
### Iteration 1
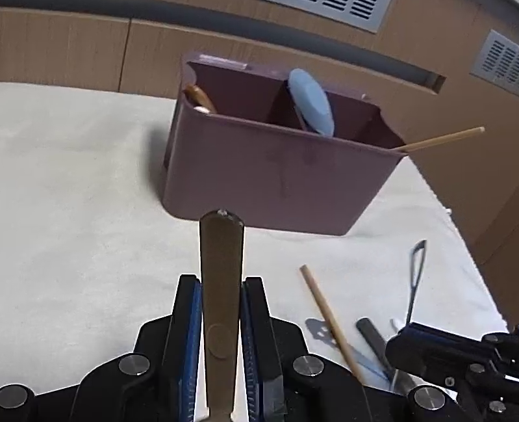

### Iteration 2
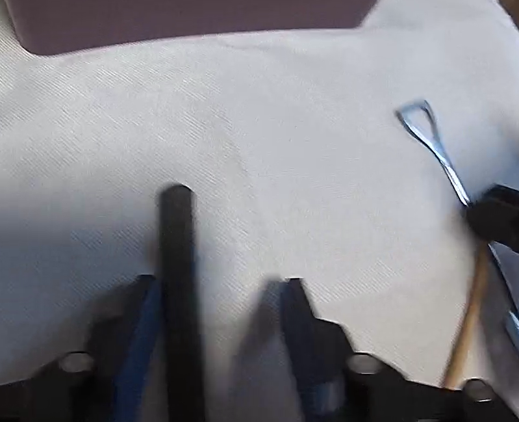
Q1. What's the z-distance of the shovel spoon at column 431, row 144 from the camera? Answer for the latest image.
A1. Around 17.7 centimeters.

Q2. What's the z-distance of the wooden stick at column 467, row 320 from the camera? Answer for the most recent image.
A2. Around 15.1 centimeters.

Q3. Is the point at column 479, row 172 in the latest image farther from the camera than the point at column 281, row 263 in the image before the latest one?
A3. No.

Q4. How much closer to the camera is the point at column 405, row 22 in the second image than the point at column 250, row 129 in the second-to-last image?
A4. 5.9 centimeters.

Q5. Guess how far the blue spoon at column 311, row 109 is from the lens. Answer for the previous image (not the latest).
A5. Around 31.8 centimeters.

